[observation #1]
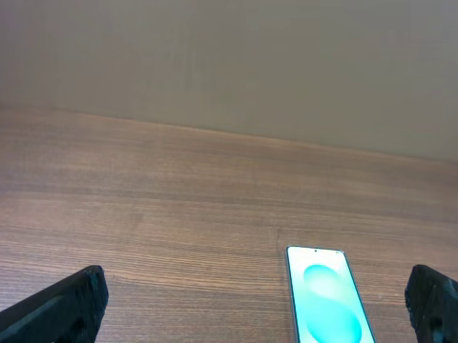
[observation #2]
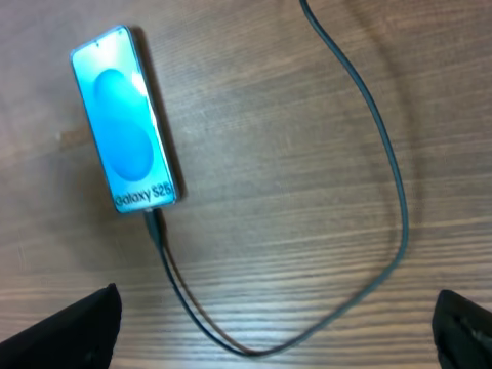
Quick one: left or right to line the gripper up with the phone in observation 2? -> left
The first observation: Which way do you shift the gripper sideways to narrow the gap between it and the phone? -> right
